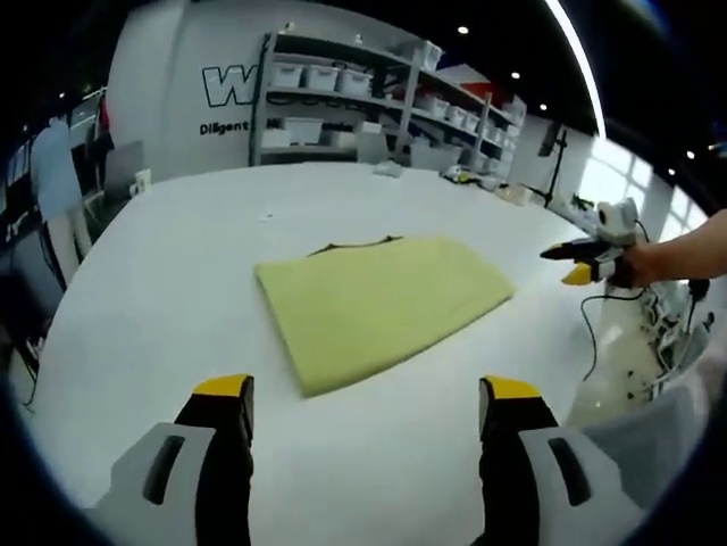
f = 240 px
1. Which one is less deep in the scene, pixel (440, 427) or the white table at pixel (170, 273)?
pixel (440, 427)
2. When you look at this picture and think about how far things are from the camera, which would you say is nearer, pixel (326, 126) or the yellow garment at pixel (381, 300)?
the yellow garment at pixel (381, 300)
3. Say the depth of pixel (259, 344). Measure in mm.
221 mm
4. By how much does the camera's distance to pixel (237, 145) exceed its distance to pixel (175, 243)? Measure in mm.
1678 mm
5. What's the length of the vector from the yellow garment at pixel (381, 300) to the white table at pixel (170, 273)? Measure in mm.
316 mm
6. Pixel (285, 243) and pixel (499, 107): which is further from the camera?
pixel (499, 107)
